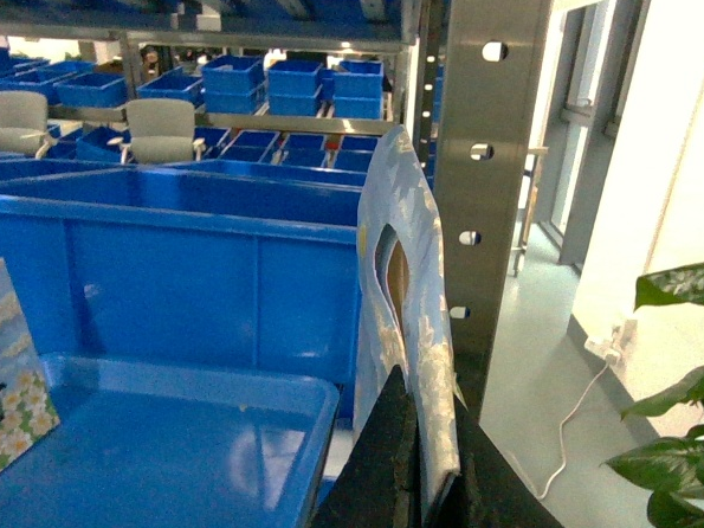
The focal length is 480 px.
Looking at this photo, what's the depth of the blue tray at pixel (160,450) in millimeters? 402 millimetres
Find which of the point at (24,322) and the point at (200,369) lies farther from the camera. the point at (200,369)
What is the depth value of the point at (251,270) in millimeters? 453 millimetres
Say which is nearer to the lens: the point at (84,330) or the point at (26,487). the point at (26,487)
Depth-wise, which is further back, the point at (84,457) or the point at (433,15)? the point at (433,15)
